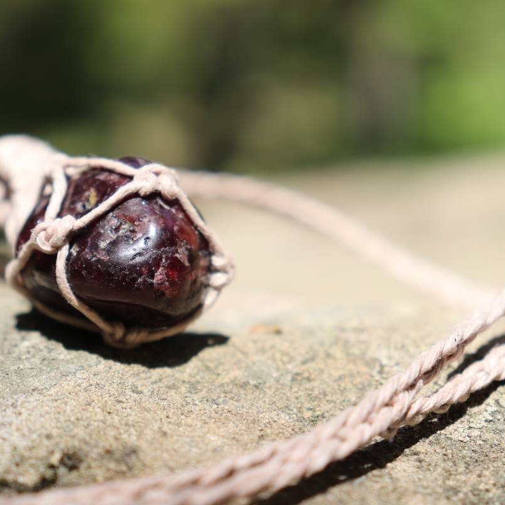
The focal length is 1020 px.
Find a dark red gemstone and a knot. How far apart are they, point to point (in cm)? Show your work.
Dark red gemstone: pixel (124, 255), depth ≈ 11.0 cm
Knot: pixel (157, 180), depth ≈ 11.4 cm
Gap in the image plane ≈ 0.9 cm
Depth gap = 11.4 − 11.0 = 0.4 cm
Distance = √(gap in the image plane² + depth gap²) = √(0.9² + 0.4²) = 1.0 cm
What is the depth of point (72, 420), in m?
0.104
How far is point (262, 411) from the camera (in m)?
0.111
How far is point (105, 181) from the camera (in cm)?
11.5
